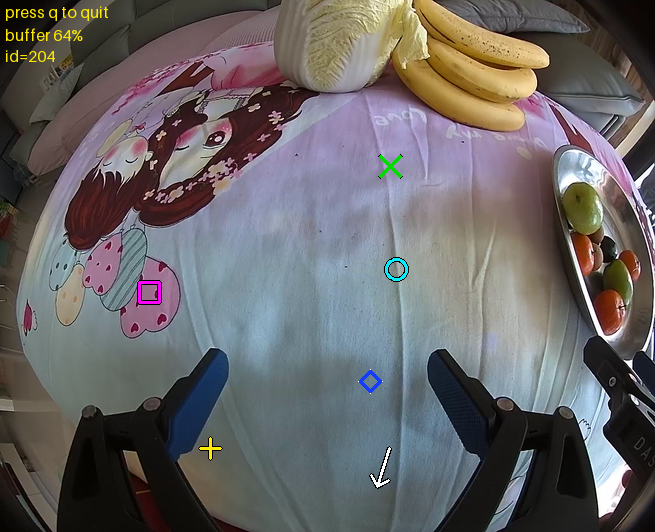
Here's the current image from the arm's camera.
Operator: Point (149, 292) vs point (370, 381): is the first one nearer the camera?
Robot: no
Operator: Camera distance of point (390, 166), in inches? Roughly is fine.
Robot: around 7 inches
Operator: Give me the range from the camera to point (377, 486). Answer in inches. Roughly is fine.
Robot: around 4 inches
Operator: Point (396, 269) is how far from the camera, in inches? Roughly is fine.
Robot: around 6 inches
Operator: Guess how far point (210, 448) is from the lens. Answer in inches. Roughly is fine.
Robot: around 5 inches
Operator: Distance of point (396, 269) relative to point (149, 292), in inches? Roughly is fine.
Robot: around 7 inches
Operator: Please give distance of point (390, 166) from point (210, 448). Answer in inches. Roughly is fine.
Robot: around 9 inches
